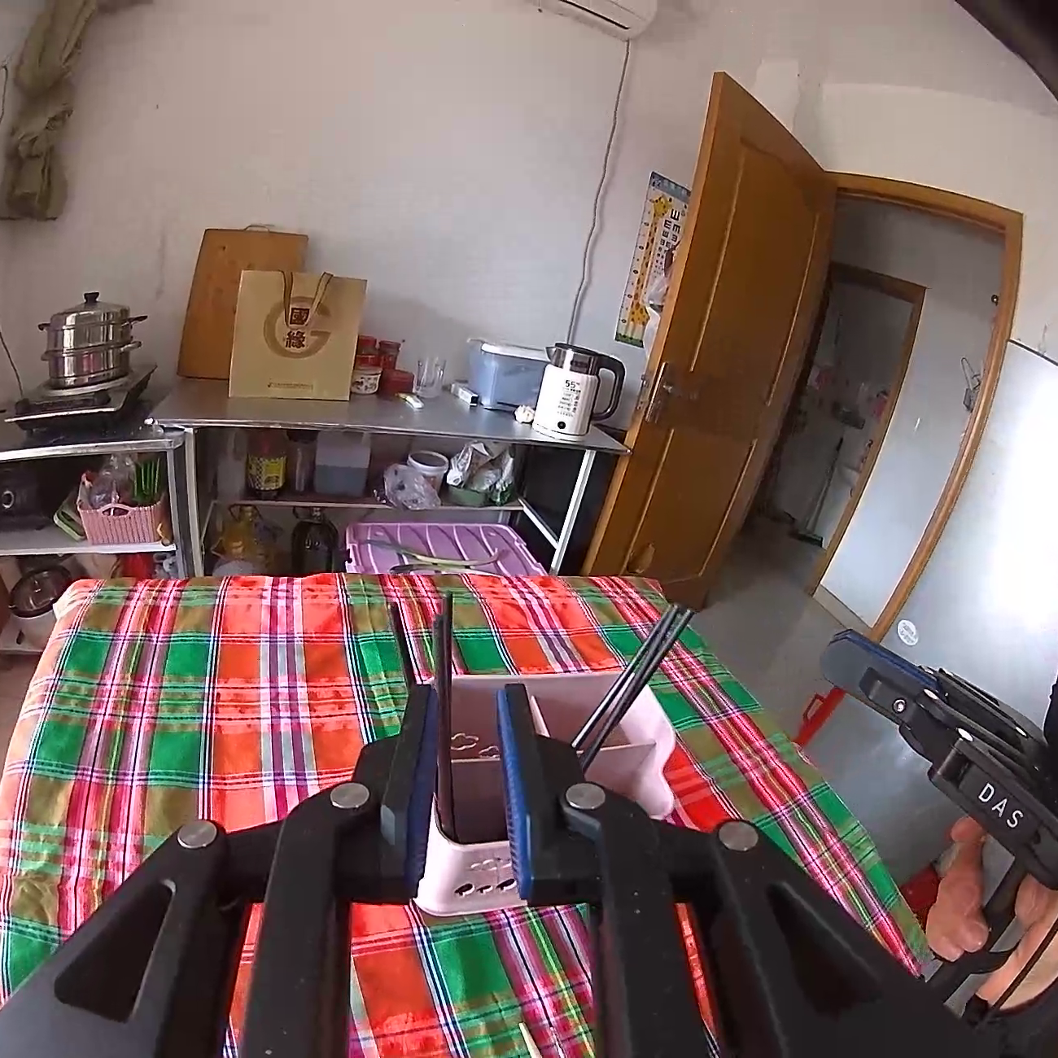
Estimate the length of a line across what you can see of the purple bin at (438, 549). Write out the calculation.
Physical span ≈ 53.9 cm
Opposite edges: (346, 546), (527, 549)
Span in the image = √((527 - 346)² + (549 - 546)²) = 181 px
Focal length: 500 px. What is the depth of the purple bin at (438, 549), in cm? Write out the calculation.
Depth = focal length × physical span / span in the image = 500 × 53.9 / 181 = 148.9 cm
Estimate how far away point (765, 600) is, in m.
2.343
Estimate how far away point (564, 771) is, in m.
0.086
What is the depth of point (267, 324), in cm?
99.7
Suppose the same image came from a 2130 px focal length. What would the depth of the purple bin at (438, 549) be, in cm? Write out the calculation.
Depth = focal length × physical span / span in the image = 2130 × 53.9 / 181 = 634.3 cm
